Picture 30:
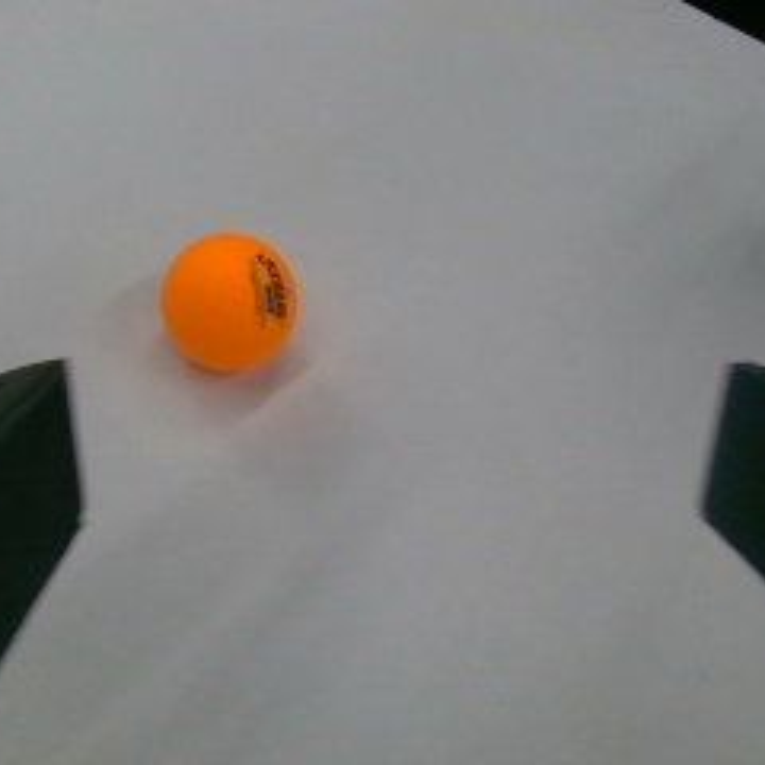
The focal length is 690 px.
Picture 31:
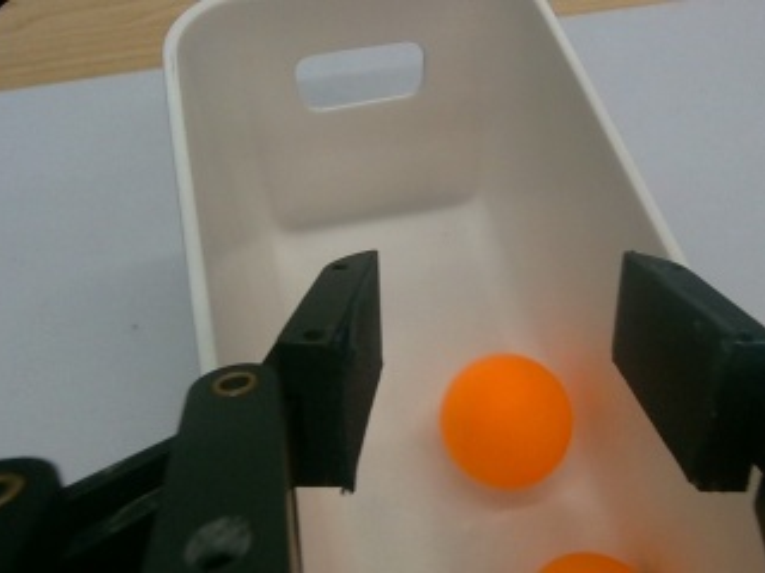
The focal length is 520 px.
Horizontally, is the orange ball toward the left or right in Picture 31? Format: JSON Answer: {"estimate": "right"}
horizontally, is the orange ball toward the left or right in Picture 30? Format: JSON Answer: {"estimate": "left"}
